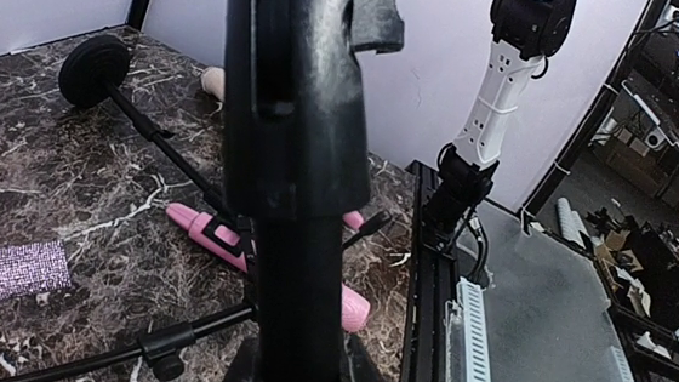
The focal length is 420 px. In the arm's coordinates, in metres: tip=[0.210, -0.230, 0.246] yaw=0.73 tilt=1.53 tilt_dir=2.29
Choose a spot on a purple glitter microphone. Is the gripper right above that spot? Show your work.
Purple glitter microphone: at (3, 271)
Spot straight below the gripper: below the image
Error right in the image ≈ -0.148 m
Error up in the image ≈ 0.098 m
Image right, in the arm's axes = (cos(yaw), sin(yaw)) = (cos(0.73), sin(0.73)) = (0.745, 0.667)
Image up, in the arm's axes = (-sin(yaw), cos(yaw)) = (-0.667, 0.745)
Move = error right × image right + error up × image up = -0.148 × (0.745, 0.667) + 0.098 × (-0.667, 0.745) = (-0.176, -0.026) m
Goal = tip + move = (0.210, -0.230) + (-0.176, -0.026) = (0.034, -0.256) m
Distance to move = √((-0.176)² + (-0.026)²) = 0.178 m
Lined up (within 0.02 m)? 0.178 ≥ 0.02, so no
